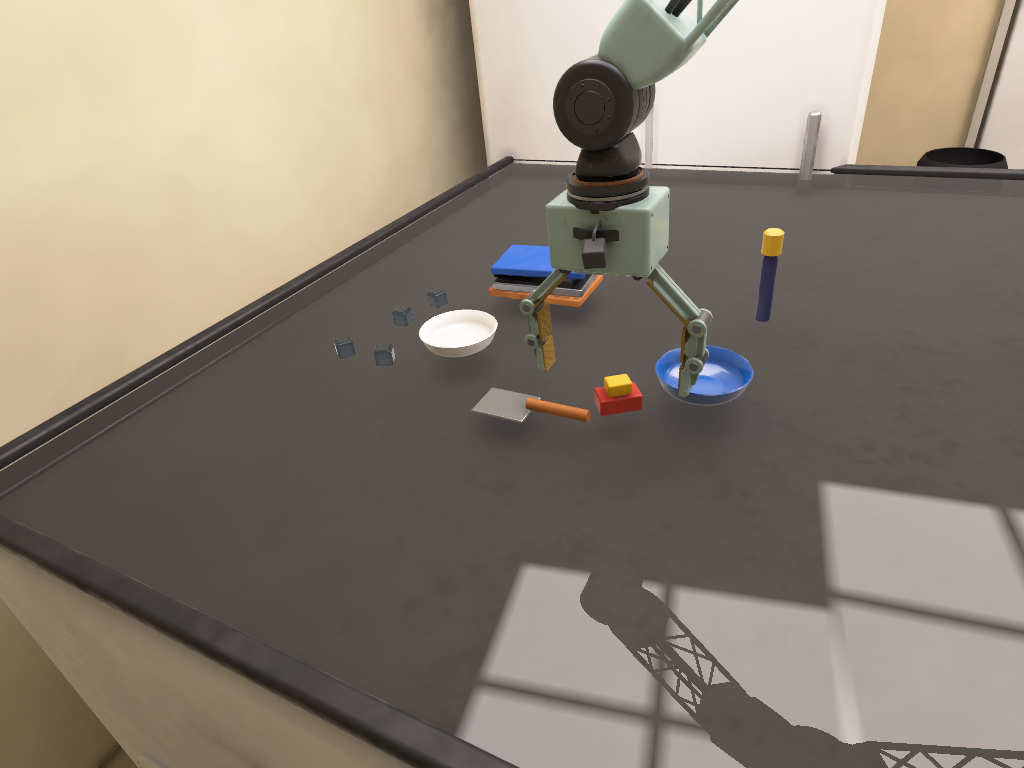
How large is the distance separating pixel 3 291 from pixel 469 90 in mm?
1537

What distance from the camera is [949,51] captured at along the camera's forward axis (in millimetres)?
3233

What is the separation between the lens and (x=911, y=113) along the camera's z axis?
343.8 centimetres

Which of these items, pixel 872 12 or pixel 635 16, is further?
pixel 872 12

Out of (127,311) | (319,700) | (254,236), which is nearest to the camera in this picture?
(319,700)

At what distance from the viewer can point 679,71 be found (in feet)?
5.283

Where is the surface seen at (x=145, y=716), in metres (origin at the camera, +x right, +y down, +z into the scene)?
(-0.491, 0.445, 0.857)

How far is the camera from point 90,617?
711 mm

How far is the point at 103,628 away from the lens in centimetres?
70.4

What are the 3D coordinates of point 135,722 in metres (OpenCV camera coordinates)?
(-0.538, 0.483, 0.915)

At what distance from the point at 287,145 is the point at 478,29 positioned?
2.190 ft

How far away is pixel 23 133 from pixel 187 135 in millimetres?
301

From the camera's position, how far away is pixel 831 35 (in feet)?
4.695

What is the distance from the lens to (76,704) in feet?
4.262

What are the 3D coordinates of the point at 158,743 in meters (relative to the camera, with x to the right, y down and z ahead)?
(-0.507, 0.516, 0.919)

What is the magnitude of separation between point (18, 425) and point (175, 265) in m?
0.411

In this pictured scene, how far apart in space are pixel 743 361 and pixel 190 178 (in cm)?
114.0

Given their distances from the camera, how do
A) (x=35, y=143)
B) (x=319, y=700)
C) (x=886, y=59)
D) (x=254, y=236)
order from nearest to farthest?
(x=319, y=700) → (x=35, y=143) → (x=254, y=236) → (x=886, y=59)

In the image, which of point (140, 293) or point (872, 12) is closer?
point (140, 293)

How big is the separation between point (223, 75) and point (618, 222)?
3.557 feet

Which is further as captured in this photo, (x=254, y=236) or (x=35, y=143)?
(x=254, y=236)

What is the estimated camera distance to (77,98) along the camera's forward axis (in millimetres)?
1101

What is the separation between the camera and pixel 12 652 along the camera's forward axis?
3.841ft
